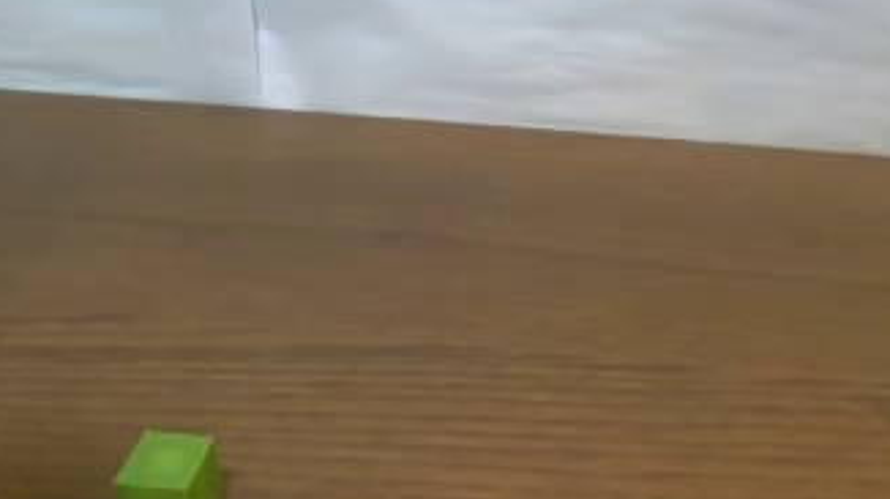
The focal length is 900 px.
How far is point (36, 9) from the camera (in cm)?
62.8
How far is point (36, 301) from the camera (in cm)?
43.7
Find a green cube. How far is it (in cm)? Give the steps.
Location: (167, 481)
Endpoints: (116, 485), (222, 485)
Size in the image = 222 - 116 = 106 px
True size ≈ 3.5 cm
Distance = focal length × true size / size in the image = 900 × 3.5 / 106 = 29.7 cm
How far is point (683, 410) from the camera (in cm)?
38.6
